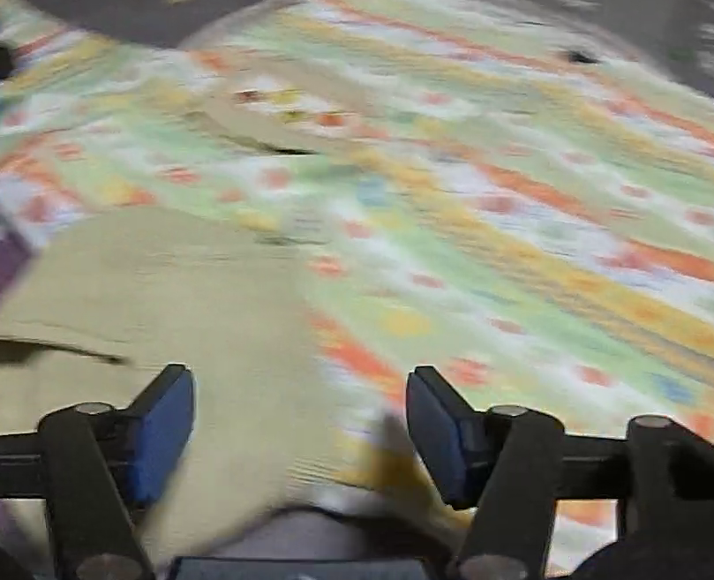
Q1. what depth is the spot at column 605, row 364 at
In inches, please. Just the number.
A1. 8

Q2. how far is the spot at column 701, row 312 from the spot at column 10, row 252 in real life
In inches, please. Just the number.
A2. 11

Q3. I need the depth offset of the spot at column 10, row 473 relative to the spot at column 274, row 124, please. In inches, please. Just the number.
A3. -9

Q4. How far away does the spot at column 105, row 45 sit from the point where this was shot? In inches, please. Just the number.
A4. 13

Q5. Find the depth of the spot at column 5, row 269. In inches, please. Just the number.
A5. 9

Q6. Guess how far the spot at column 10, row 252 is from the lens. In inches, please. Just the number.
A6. 9

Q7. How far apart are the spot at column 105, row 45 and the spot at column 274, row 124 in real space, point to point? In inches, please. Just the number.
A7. 5

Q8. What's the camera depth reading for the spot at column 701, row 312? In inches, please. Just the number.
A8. 9

